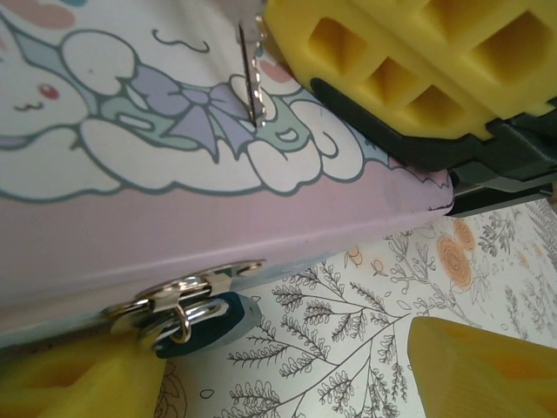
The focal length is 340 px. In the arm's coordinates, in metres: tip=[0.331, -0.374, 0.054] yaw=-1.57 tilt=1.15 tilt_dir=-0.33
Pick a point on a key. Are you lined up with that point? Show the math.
Key: at (251, 78)
Going straight down, the gripper lands at: (228, 355)
Offset right in the image ≈ -0.039 m, after correcting for the viewing angle (in raw pixels, the point is right of the landing spot)
Offset up in the image ≈ 0.031 m
Image right, in the arm's axes = (cos(yaw), sin(yaw)) = (cos(-1.57), sin(-1.57)) = (0.001, -1.000)
Image up, in the arm's axes = (-sin(yaw), cos(yaw)) = (1.000, 0.001)
Move = offset right · image right + offset up · image up = -0.039 · (0.001, -1.000) + 0.031 · (1.000, 0.001) = (0.031, 0.039) m
Goal = tip + move = (0.331, -0.374) + (0.031, 0.039) = (0.362, -0.335) m
Distance to move = √(0.031² + 0.039²) = 0.050 m
Lined up (within 0.02 m)? 0.050 ≥ 0.02, so no
